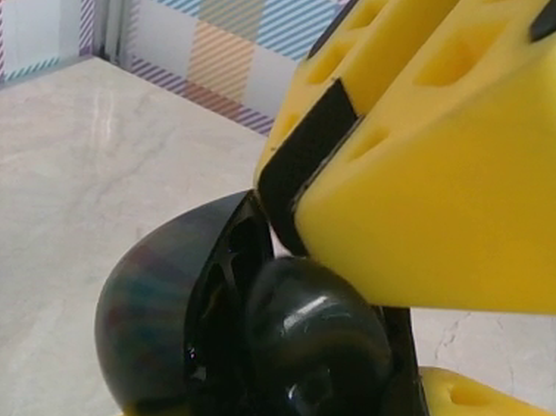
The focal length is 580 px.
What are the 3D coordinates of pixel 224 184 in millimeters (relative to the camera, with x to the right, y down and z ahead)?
(-54, -25, 599)

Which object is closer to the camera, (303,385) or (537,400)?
(303,385)

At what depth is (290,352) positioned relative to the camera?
0.066m

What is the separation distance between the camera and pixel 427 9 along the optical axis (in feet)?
0.303

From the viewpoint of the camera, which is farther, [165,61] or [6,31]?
[165,61]

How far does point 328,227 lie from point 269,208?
19 mm

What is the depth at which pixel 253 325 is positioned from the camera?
69 millimetres

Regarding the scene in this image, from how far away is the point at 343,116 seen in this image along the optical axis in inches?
3.48

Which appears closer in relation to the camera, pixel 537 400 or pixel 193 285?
pixel 193 285

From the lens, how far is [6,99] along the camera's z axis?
0.636 m

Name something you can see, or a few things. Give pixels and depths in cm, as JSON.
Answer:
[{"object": "black charging case", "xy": [158, 332], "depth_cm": 5.7}]

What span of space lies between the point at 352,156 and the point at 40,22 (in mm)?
734

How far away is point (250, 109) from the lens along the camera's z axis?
79.2 centimetres

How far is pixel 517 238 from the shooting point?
0.059 m

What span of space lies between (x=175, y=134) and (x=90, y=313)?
27.7 centimetres

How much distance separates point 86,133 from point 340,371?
0.600m

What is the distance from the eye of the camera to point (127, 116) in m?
0.665

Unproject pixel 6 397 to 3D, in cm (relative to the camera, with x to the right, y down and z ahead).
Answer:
(-16.4, 11.5, 37.0)
